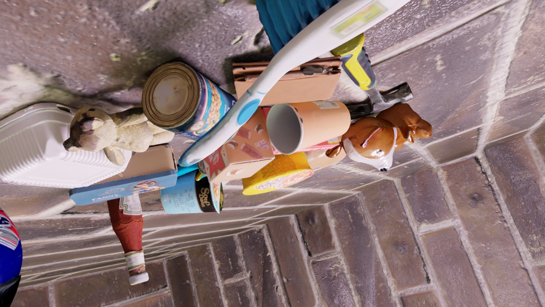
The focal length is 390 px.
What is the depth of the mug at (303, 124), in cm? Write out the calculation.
Endpoints: (266, 129), (350, 121)
Physical span: about 13.1 cm
Apparent span = sqrt((350 - 266)^2 + (129 - 121)^2) = 84 px
Distance = focal length * physical span / apparent span = 390 * 13.1 / 84 = 60.8 cm
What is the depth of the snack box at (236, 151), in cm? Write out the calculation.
Endpoints: (201, 172), (265, 114)
Physical span: about 13.5 cm
Apparent span = sqrt((265 - 201)^2 + (172 - 114)^2) = 86 px
Distance = focal length * physical span / apparent span = 390 * 13.5 / 86 = 61.2 cm
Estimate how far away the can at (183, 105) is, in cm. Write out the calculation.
Endpoints: (149, 76), (216, 123)
Physical span: about 9.8 cm
Apparent span = sqrt((216 - 149)^2 + (123 - 76)^2) = 82 px
Distance = focal length * physical span / apparent span = 390 * 9.8 / 82 = 46.6 cm
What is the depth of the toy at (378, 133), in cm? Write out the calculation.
Endpoints: (332, 157), (401, 103)
Physical span: about 17.8 cm
Apparent span = sqrt((401 - 332)^2 + (157 - 103)^2) = 88 px
Distance = focal length * physical span / apparent span = 390 * 17.8 / 88 = 78.9 cm
